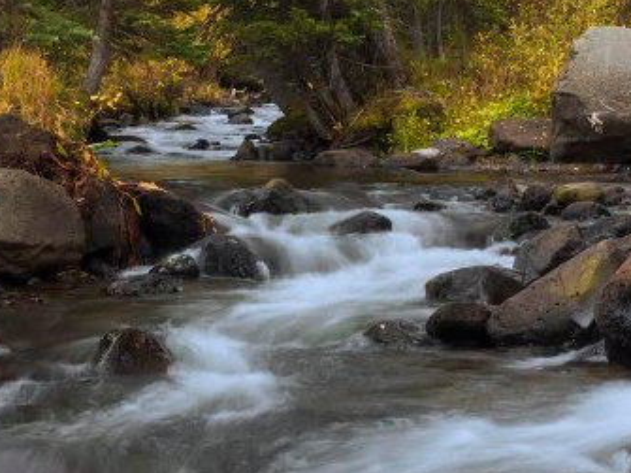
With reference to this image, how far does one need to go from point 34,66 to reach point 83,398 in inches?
376

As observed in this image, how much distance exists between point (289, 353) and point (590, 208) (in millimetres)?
5507

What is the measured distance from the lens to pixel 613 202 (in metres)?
15.6

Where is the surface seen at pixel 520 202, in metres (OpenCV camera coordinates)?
(2.53, -0.42, 16.07)

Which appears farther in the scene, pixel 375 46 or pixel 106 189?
pixel 375 46

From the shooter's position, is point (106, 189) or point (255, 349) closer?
point (255, 349)

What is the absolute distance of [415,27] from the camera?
87.0 ft

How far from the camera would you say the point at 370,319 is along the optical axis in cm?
1165

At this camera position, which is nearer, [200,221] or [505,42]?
[200,221]

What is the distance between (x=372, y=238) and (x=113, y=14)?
787cm

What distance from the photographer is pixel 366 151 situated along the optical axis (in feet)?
72.7

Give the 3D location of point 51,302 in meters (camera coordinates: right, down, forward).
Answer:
(-2.41, 0.60, 11.91)

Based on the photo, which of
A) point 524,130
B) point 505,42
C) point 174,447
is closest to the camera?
point 174,447

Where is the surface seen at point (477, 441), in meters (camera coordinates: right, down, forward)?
(1.03, 1.30, 8.36)

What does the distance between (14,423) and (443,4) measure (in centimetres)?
2096

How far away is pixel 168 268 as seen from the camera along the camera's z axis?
13.1m

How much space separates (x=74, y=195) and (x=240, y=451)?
563 cm

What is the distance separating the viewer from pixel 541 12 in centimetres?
2687

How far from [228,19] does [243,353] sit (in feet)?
42.6

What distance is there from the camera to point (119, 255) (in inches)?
530

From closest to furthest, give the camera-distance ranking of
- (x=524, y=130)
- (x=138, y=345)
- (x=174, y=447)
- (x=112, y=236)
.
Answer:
(x=174, y=447) < (x=138, y=345) < (x=112, y=236) < (x=524, y=130)

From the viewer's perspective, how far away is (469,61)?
2613 centimetres

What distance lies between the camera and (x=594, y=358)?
10.0m
